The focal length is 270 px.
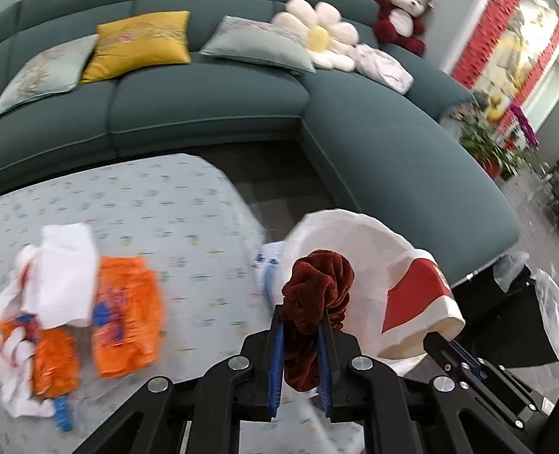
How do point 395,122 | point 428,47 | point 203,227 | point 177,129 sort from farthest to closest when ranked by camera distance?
point 428,47 → point 395,122 → point 177,129 → point 203,227

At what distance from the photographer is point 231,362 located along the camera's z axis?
0.253 feet

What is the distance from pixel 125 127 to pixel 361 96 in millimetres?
869

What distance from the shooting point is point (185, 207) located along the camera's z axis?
0.385 m

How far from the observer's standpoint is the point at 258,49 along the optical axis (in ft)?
2.717

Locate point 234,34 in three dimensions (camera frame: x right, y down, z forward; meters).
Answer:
(-0.187, -0.746, 0.829)

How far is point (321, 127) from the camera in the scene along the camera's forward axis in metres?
0.834

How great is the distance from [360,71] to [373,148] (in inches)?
31.86

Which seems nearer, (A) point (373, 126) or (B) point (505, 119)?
(A) point (373, 126)

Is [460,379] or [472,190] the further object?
[472,190]

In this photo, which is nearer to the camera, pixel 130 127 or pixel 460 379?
pixel 460 379

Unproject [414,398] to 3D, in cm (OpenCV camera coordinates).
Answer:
(4.0, 5.1, 6.0)

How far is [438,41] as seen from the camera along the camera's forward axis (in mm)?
1203

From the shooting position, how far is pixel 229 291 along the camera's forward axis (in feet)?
1.040

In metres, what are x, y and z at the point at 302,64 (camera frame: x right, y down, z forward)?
(0.073, -0.618, 0.877)

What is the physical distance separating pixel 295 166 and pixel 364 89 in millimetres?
480

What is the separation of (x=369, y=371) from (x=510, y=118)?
2908 mm

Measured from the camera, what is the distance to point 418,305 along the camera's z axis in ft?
0.587

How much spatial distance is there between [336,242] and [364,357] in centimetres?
36.3

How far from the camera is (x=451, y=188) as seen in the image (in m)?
0.679

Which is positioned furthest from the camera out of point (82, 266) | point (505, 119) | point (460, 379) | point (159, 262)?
point (505, 119)

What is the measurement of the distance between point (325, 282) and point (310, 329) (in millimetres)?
21

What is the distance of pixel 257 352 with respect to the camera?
0.086 metres
